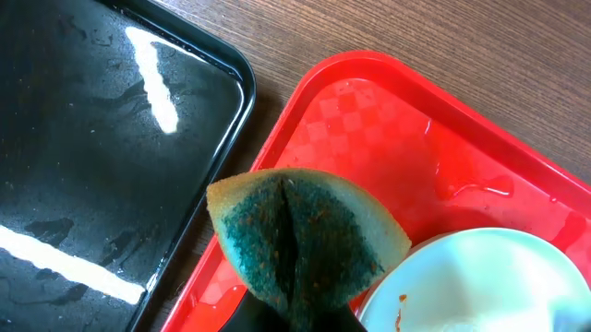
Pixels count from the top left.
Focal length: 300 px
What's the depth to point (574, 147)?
That's 224 mm.

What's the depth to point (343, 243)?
That's 68 mm.

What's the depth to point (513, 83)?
That's 214 mm.

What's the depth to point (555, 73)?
That's 216 mm.

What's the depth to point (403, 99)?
That's 204 mm.

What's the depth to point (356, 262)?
That's 67 mm.

